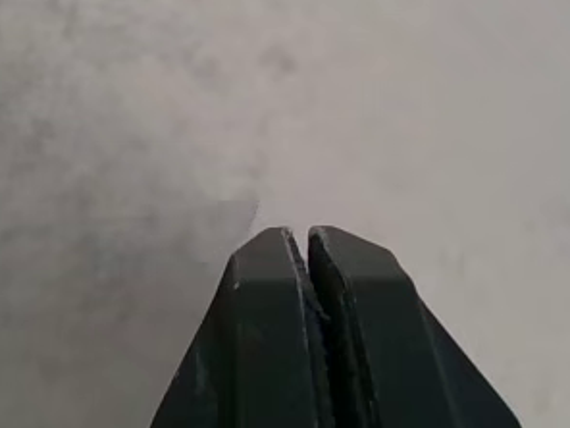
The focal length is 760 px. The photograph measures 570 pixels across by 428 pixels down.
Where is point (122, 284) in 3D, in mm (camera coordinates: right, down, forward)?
(-25, 11, 117)

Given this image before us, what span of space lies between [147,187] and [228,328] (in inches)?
2.36

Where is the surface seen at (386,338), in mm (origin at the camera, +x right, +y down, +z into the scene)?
(9, 11, 70)

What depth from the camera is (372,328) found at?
0.231 ft

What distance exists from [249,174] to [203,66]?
0.075 ft

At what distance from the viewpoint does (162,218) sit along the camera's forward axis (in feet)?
0.414

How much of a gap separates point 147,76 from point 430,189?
0.071 m

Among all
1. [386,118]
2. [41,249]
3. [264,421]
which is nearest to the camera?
[264,421]

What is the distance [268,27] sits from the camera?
158 millimetres

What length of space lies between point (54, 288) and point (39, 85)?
0.111 ft

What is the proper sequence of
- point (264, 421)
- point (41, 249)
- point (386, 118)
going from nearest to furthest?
point (264, 421) → point (41, 249) → point (386, 118)

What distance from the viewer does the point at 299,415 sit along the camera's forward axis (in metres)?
0.063

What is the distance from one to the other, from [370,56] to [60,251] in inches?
3.64

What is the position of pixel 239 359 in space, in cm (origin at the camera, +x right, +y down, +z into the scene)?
(-0.4, 1.3, 6.7)

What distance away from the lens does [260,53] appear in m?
0.154

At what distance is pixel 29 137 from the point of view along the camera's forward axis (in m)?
0.116

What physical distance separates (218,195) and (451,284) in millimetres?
59

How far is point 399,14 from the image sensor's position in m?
0.187

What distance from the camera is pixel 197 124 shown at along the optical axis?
138mm

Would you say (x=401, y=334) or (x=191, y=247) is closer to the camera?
(x=401, y=334)

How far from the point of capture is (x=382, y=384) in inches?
2.60

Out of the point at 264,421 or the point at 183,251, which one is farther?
the point at 183,251

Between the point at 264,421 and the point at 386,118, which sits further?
the point at 386,118
